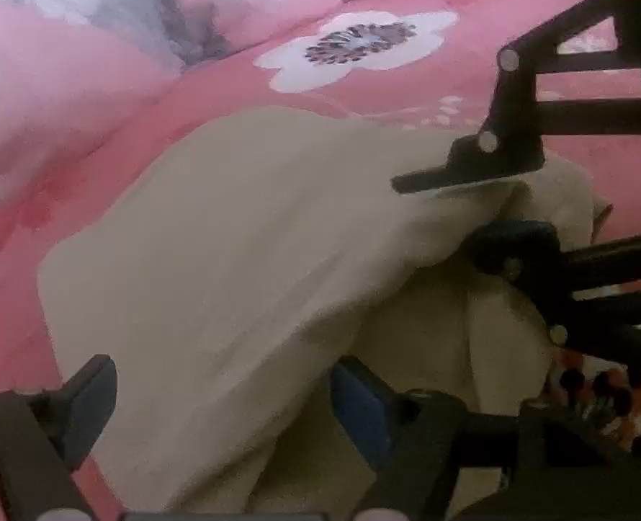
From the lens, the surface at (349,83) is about 19.6in away.
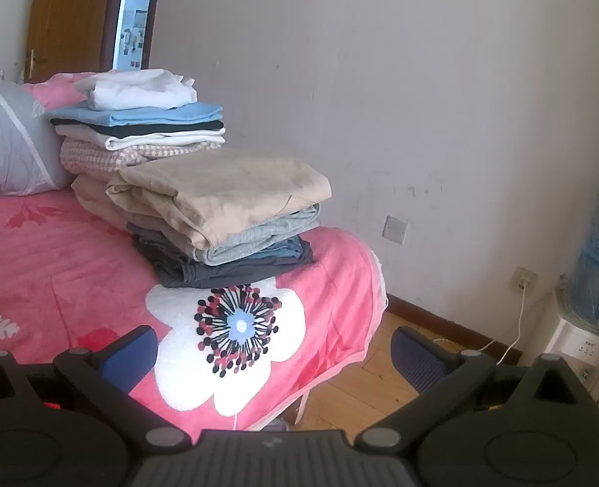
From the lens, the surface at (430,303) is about 51.7in away.
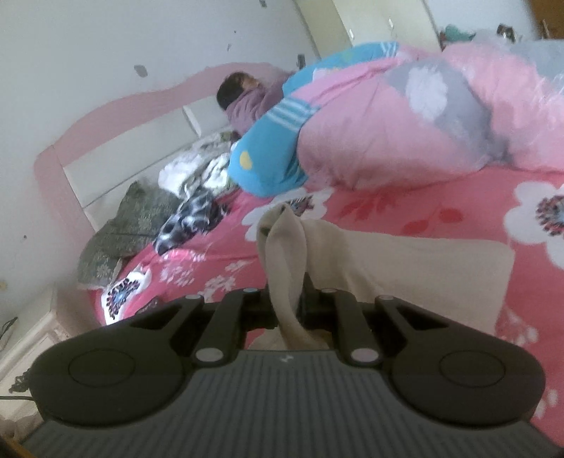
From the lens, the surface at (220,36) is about 52.3in away.
